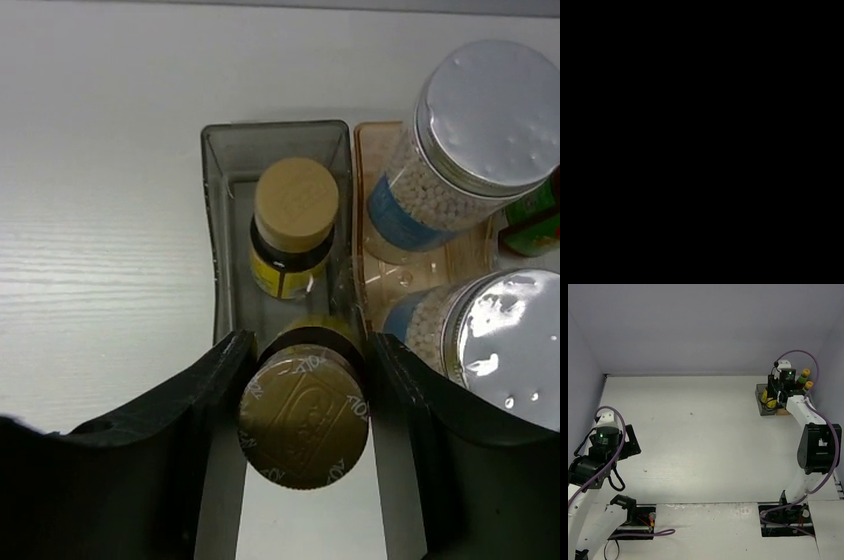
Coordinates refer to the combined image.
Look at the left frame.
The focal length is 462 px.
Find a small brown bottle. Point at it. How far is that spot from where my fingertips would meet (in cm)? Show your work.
Where the fingertips would meet: at (310, 342), depth ≈ 14.9 cm
Small brown bottle: at (305, 424), depth ≈ 9.6 cm
Forward = object depth - fingertip depth = 9.6 - 14.9 = -5.3 cm
Right of the fingertips ≈ -0.1 cm
Down from the fingertips ≈ 1.0 cm
Straight-line distance = √(forward² + right² + down²) = √((-5.3)² + (-0.1)² + 1.0²) = 5.4 cm
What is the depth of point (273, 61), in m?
0.320
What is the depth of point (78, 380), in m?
0.283
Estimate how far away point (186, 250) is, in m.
0.299
